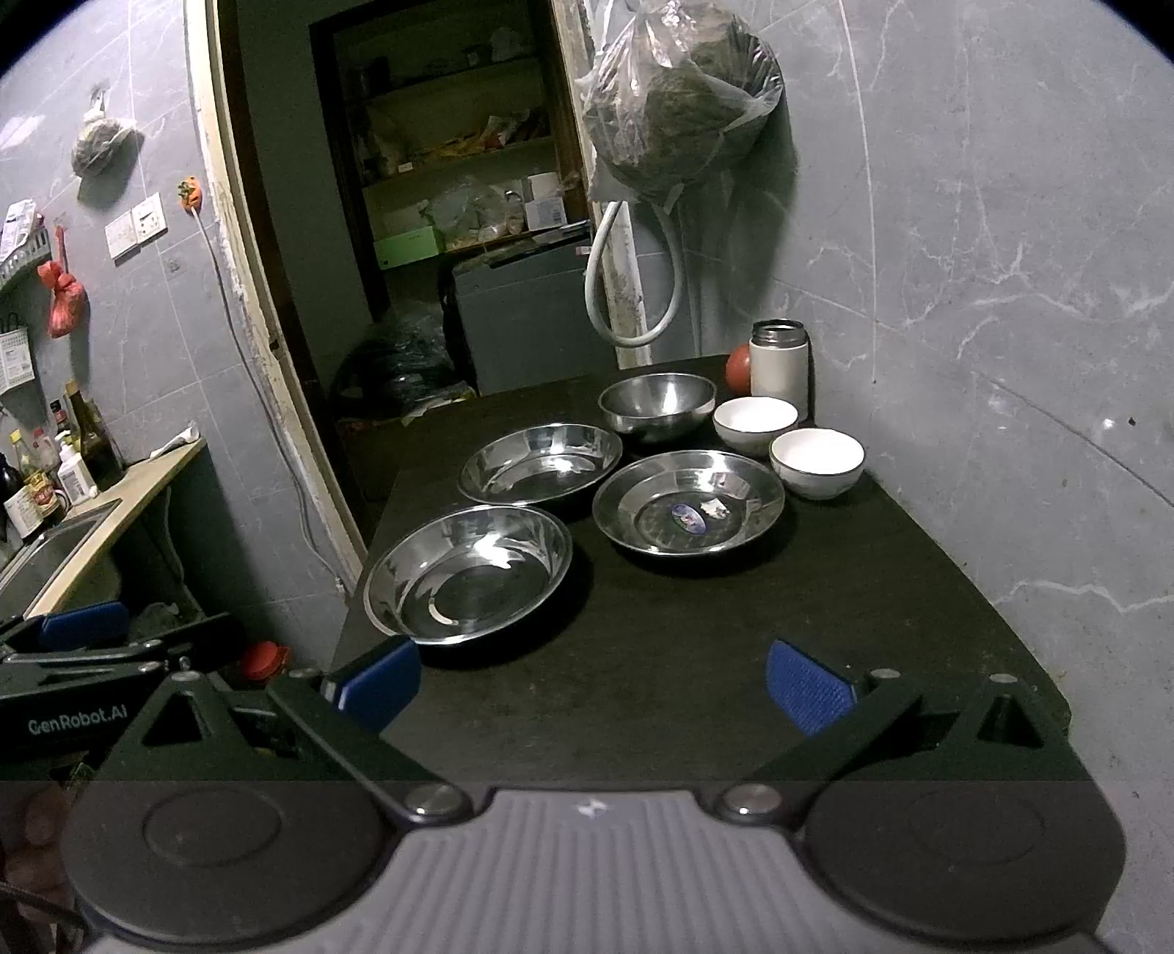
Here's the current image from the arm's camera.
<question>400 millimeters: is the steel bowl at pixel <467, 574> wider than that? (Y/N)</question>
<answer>N</answer>
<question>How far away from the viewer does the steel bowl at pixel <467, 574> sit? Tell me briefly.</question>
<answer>The depth is 437 millimeters.</answer>
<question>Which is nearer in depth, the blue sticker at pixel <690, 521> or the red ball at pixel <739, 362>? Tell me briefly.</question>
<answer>I'd say the blue sticker.</answer>
